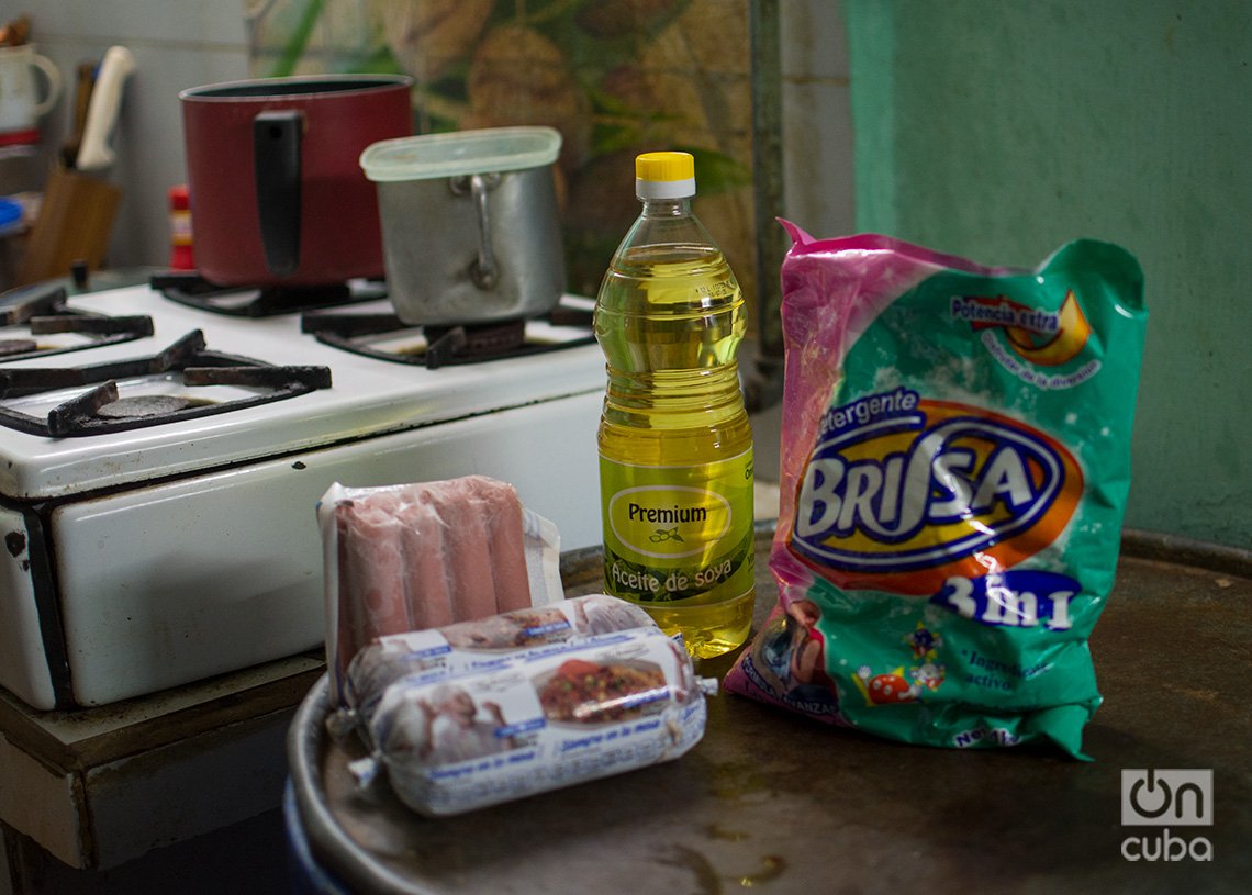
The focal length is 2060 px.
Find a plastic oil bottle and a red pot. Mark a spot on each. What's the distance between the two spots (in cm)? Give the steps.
Plastic oil bottle: at (673, 420), depth ~ 116.6 cm
Red pot: at (289, 176), depth ~ 149.4 cm
Gap in the image plane ~ 32.6 cm
Depth gap = 149.4 - 116.6 = 32.8 cm
Straight-line distance = sqrt(gap in the image plane**2 + depth gap**2) = sqrt(32.6**2 + 32.8**2) = 46.2 cm
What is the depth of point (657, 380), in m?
1.207
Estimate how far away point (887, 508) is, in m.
1.041
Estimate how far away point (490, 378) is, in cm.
133.8
